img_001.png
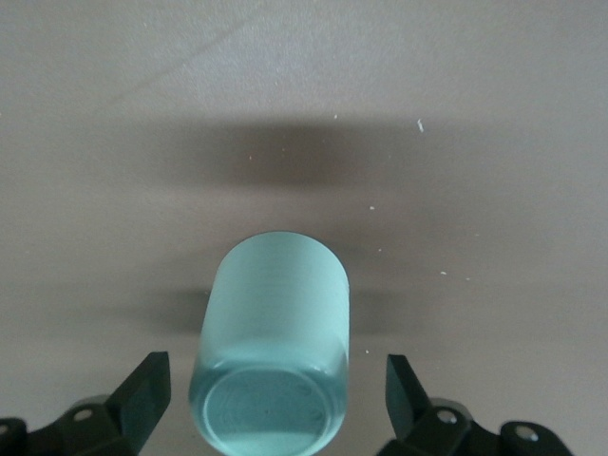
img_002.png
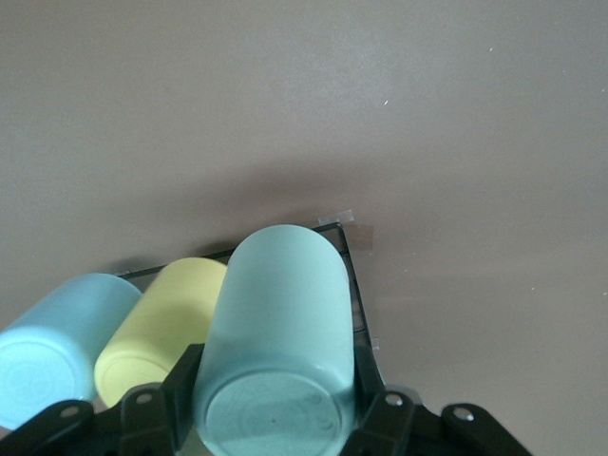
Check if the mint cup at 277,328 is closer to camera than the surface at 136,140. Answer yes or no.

yes

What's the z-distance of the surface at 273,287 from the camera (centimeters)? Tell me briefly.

Its depth is about 15.4 centimetres.

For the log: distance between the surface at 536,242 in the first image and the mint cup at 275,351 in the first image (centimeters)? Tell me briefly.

It comes to 15.6 centimetres.

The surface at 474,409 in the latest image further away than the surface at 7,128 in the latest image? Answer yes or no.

no

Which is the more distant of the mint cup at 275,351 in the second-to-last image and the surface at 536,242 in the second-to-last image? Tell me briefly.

My answer is the surface at 536,242 in the second-to-last image.

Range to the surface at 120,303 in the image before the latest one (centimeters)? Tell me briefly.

20.5 centimetres, roughly.

